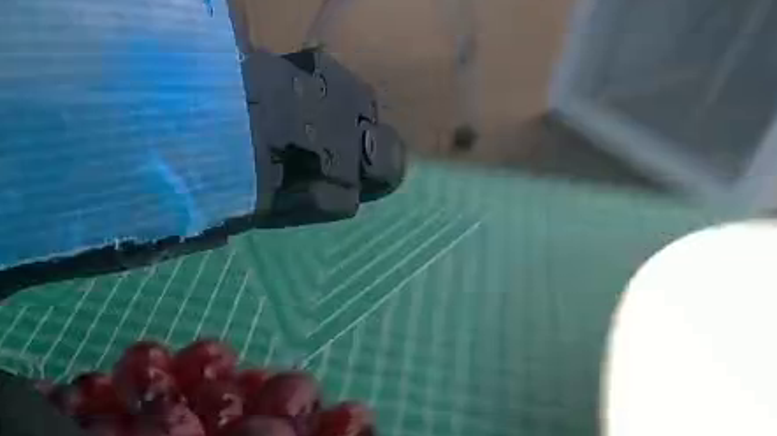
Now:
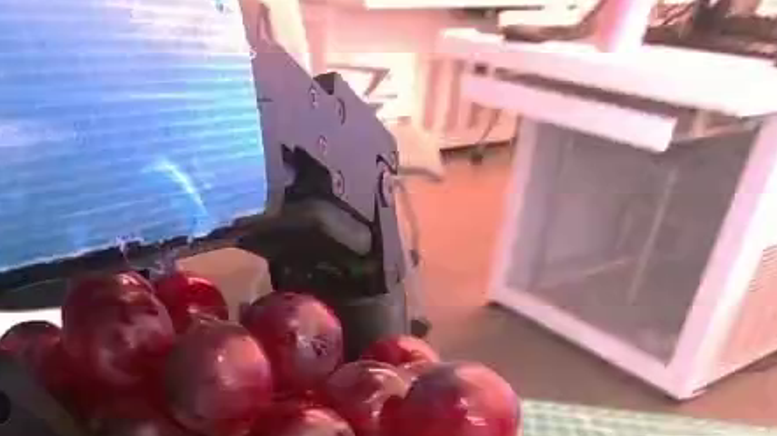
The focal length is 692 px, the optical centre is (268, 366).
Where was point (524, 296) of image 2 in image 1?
[587, 104]
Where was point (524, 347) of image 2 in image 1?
[579, 162]
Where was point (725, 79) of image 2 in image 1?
out of view
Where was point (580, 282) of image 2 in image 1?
[653, 89]
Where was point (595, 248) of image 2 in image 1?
[676, 49]
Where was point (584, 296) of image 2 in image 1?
[654, 106]
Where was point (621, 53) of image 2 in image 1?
out of view
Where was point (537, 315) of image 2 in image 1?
[597, 127]
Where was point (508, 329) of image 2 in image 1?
[564, 143]
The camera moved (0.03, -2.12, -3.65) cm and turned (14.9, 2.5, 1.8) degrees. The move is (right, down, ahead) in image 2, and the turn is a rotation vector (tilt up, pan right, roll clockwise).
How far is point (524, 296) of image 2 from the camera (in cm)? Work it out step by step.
Same point in image 1: (587, 104)
Lens distortion: small
Corrected for the turn = (587, 104) rotated by (-14.9, -2.5, -1.8) degrees = (528, 290)
Disparity in y = 290 - 296 = -6 px, too small to triangulate
Estimated depth ~ 212.3 cm
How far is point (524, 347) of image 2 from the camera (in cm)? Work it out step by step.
Same point in image 1: (579, 162)
Lens distortion: small
Corrected for the turn = (579, 162) rotated by (-14.9, -2.5, -1.8) degrees = (528, 341)
Disparity in y = 341 - 347 = -6 px, too small to triangulate
Estimated depth ~ 199.7 cm
